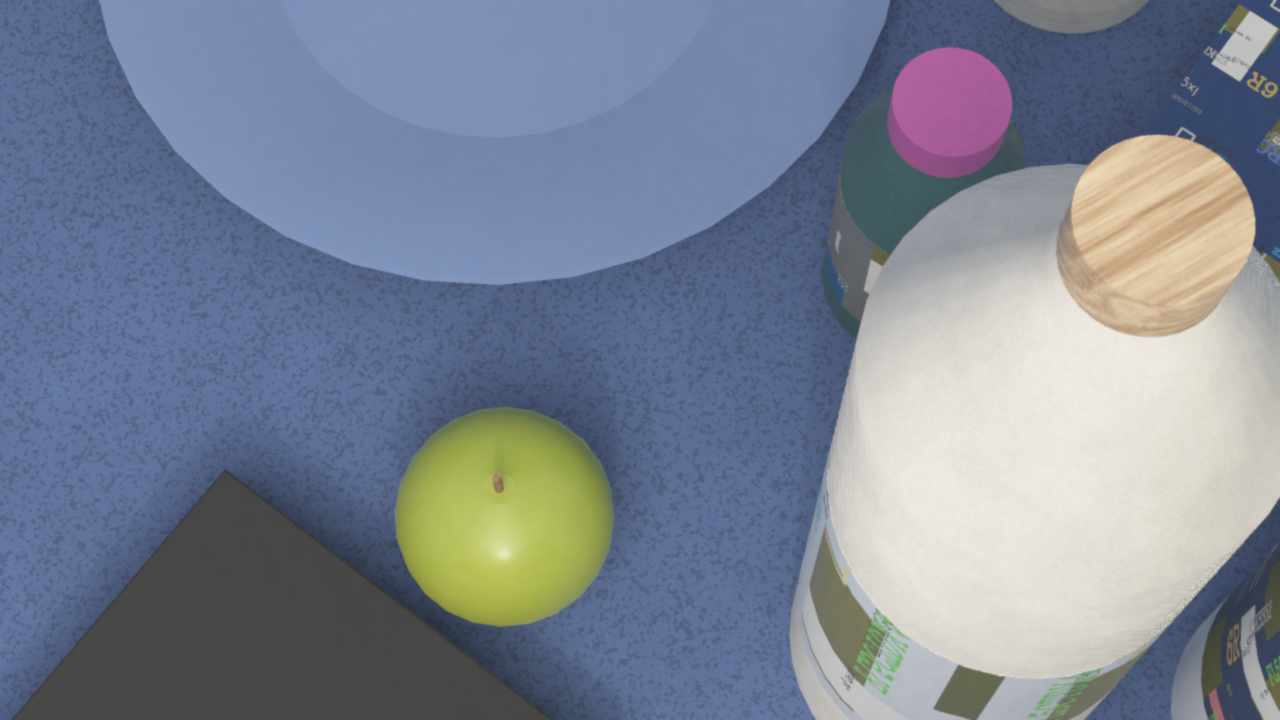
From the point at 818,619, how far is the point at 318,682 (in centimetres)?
14.3

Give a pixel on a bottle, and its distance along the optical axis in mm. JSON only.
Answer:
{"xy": [1042, 441], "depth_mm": 440}

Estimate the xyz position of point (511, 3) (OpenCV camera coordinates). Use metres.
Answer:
(-0.040, -0.110, 0.758)

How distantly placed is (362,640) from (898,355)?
0.251m

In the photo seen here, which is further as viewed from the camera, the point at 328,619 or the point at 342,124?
the point at 342,124

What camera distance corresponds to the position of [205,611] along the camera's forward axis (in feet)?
2.203

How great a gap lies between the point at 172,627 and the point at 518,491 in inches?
4.08

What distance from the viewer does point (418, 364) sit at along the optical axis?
724mm

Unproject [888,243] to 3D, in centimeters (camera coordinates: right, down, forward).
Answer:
(6.6, -3.1, 65.1)

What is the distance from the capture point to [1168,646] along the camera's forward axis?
69.6 centimetres

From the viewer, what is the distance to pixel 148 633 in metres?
0.670

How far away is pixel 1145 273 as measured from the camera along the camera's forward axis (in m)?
0.400

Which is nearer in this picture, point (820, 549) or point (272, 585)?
point (820, 549)

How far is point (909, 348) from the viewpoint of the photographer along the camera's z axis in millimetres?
462

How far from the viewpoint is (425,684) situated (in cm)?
66.5

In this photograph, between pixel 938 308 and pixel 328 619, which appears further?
pixel 328 619

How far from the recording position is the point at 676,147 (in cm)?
73.4

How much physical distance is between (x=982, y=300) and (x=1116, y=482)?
4.1 centimetres
